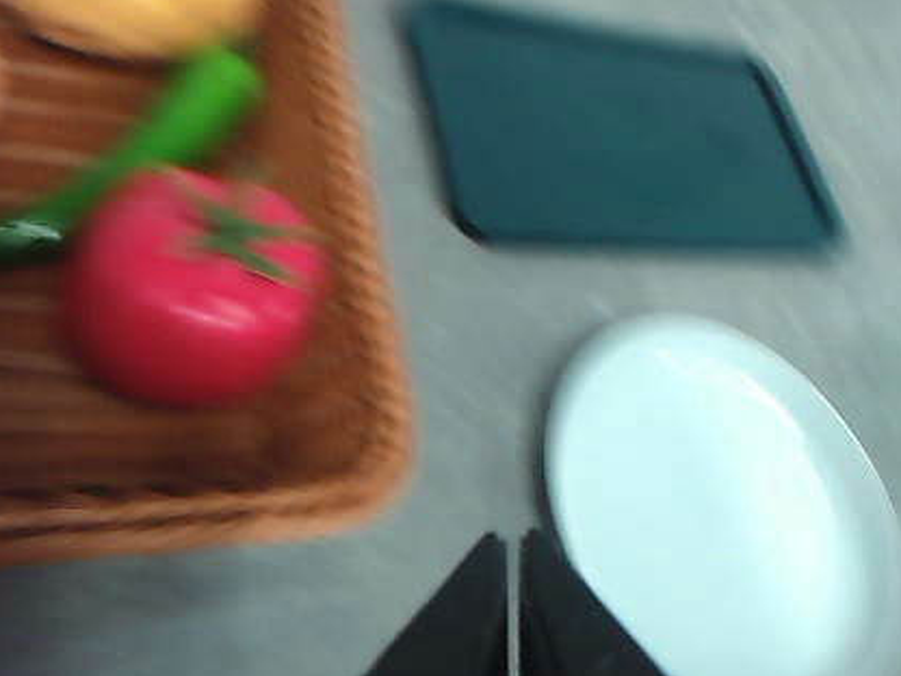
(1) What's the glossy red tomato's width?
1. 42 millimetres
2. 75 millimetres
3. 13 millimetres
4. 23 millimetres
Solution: 2. 75 millimetres
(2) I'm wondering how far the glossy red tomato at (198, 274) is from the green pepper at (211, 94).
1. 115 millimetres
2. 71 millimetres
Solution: 1. 115 millimetres
